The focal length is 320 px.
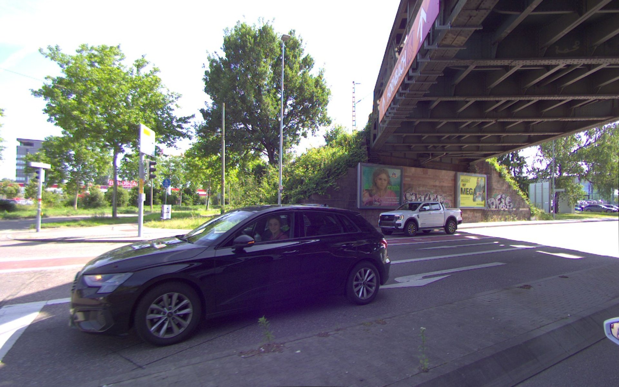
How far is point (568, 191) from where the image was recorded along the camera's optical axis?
158 feet

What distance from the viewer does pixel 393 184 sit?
2191 cm

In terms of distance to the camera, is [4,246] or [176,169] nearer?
[4,246]

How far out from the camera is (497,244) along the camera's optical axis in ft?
36.6

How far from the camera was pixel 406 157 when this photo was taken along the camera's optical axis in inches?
1000

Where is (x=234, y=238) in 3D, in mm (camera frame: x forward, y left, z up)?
(3439, 833, -445)

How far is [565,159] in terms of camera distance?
44.6m

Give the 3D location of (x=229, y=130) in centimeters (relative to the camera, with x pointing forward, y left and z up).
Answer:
(2592, 676, 510)

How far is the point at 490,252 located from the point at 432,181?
15.6 metres

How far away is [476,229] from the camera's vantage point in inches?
755

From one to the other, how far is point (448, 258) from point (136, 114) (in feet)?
67.8

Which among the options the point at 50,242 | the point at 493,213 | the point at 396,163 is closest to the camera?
the point at 50,242

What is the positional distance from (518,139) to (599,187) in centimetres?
5230

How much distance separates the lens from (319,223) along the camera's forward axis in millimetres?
4578

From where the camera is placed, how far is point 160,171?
69.0 meters

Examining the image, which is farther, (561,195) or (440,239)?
(561,195)

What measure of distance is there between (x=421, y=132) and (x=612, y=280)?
41.2 ft

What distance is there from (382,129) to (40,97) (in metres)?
23.9

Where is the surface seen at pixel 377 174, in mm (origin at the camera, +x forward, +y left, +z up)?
(21120, -4332, 1366)

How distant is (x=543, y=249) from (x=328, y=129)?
58.5ft

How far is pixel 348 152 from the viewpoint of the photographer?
21.0m

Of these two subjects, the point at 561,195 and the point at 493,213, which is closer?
the point at 493,213

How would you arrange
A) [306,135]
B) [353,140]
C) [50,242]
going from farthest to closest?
[306,135] → [353,140] → [50,242]
